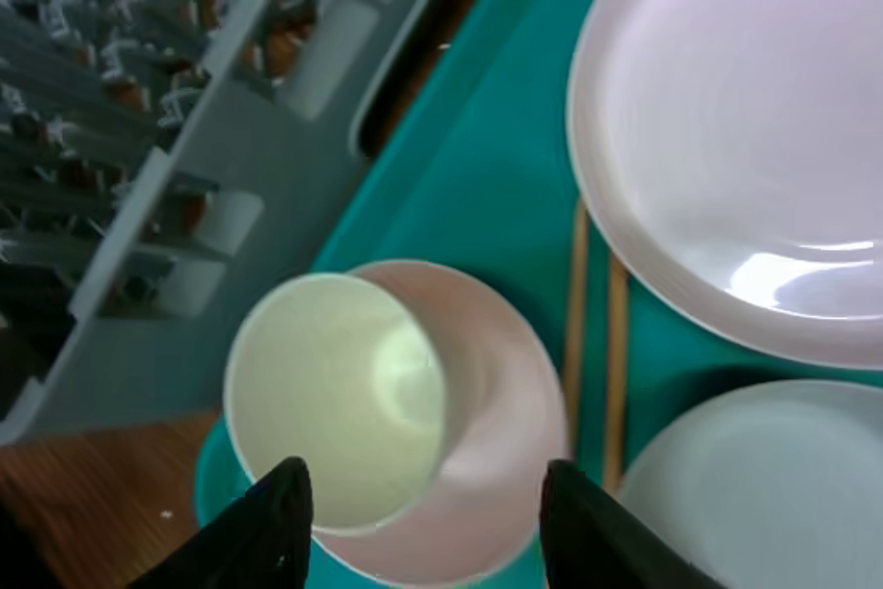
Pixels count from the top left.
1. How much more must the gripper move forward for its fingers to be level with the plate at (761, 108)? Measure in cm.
13.8
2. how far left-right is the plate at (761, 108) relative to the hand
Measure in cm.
12.6 to the right
